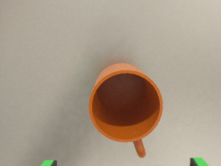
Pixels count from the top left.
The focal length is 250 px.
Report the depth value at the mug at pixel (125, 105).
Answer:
~13.5 inches
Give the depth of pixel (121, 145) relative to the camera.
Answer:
~13.9 inches
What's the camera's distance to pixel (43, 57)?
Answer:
~13.3 inches
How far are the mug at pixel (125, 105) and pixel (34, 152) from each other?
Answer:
~5.7 inches
